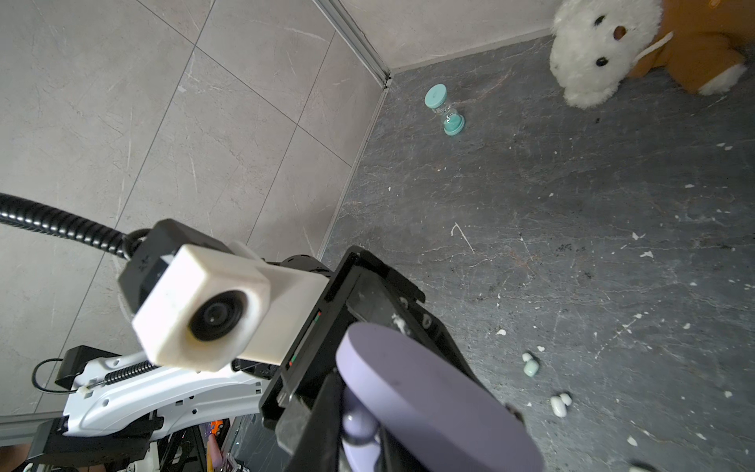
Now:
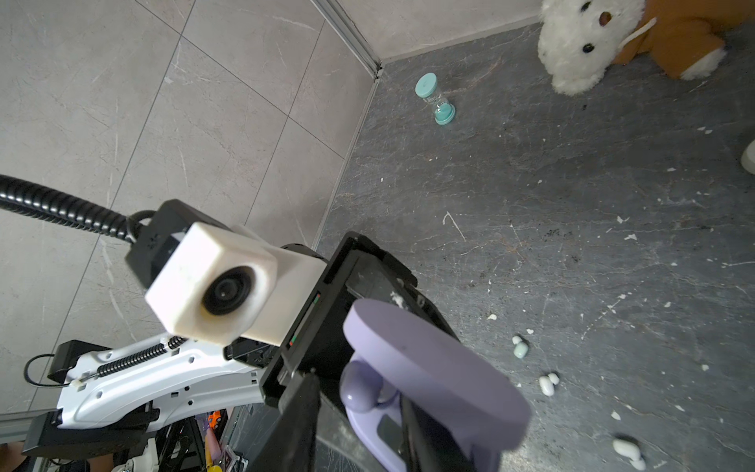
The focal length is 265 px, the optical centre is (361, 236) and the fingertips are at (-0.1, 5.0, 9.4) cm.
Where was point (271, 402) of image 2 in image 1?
[269, 424]
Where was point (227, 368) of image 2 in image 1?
[233, 379]
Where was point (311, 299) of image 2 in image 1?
[312, 317]
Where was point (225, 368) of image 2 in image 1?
[231, 379]
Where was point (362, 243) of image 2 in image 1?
[365, 259]
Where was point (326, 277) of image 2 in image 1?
[328, 295]
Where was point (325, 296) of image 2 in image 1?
[326, 315]
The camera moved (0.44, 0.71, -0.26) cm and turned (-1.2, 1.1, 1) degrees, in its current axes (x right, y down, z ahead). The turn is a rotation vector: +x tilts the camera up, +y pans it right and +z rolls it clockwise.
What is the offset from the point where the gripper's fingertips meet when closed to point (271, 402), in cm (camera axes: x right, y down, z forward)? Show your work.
In image 1: (269, 424)
Lens distortion: small
With the camera's turn undone = (269, 424) rotated by (1.2, -1.1, -1) degrees = (268, 419)
Disparity in y = 419 - 402 = 17 px
Pixels from centre = 419 - 236 = 183 px
Depth = (focal length × move down - pixels from centre × move ahead) / disparity = (265 × 0.71 - 183 × (-0.26)) / 17 = (188.15 - (-47.58)) / 17 = 235.73 / 17 = 13.9 cm
Right of the camera ≈ -4.7 cm
Down from the camera ≈ 8.1 cm
From the fingertips = (right, down, depth) - fingertips = (-4.7, 8.1, 13.9) - (-0.1, 5.0, 9.4) = (-4.6, 3.1, 4.5) cm
Between the fingers? no
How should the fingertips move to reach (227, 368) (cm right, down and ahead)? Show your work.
In image 1: (233, 379)
Lens distortion: small
With the camera's turn undone = (233, 379) rotated by (1.2, -1.1, -1) degrees = (231, 375)
Disparity in y = 375 - 368 = 7 px, too small to triangulate
Depth ≈ 28.8 cm
Right of the camera ≈ -14.6 cm
Down from the camera ≈ 13.4 cm
From the fingertips = (right, down, depth) - fingertips = (-14.6, 13.4, 28.8) - (-0.1, 5.0, 9.4) = (-14.5, 8.4, 19.4) cm
Between the fingers? no
